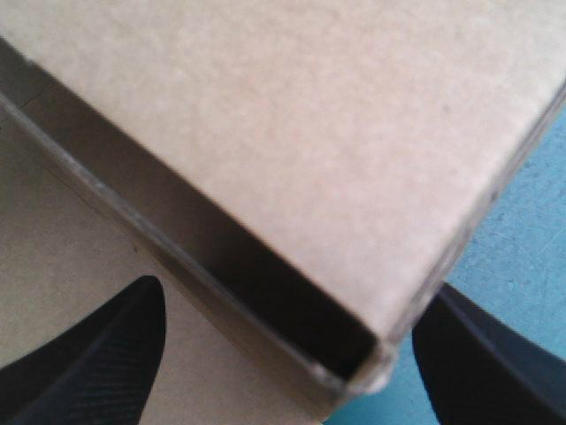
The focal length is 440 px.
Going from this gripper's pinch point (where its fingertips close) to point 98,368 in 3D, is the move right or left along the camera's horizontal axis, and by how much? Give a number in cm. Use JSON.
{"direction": "left", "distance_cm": 3.6}

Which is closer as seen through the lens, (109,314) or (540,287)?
(109,314)

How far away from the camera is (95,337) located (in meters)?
0.086

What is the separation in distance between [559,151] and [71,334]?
0.282m

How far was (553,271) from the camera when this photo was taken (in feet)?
0.790

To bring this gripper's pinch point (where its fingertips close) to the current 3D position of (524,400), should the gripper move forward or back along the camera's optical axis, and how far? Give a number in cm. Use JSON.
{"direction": "back", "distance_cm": 5.3}

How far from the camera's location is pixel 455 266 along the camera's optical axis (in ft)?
0.807

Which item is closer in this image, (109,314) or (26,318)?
(109,314)

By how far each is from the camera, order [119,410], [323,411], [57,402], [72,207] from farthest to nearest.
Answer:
[72,207] > [323,411] > [119,410] > [57,402]

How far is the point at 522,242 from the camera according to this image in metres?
0.249

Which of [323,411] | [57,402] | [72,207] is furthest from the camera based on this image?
[72,207]

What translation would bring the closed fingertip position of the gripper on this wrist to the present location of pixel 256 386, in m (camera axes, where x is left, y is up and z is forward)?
(0.014, -0.068, 0.105)

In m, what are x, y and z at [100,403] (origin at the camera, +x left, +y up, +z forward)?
(0.035, -0.040, 0.084)

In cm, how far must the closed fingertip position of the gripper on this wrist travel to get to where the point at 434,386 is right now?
4.2

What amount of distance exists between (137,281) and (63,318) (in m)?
0.169

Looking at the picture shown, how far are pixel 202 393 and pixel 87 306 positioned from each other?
0.274 feet

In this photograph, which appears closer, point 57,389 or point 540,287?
point 57,389

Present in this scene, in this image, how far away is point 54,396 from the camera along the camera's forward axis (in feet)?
0.220

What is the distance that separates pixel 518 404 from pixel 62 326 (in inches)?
9.65

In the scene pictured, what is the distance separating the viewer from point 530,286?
23.9cm

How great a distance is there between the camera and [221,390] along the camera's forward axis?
228mm

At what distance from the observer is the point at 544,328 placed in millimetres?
230

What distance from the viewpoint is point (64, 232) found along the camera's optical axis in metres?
0.271

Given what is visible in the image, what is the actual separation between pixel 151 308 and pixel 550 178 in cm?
24.8

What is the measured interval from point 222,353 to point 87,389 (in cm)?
16.5

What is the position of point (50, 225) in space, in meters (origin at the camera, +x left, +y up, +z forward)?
(0.144, -0.021, 0.274)

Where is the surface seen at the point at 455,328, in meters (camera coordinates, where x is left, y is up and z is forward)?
(-0.037, -0.029, 0.095)
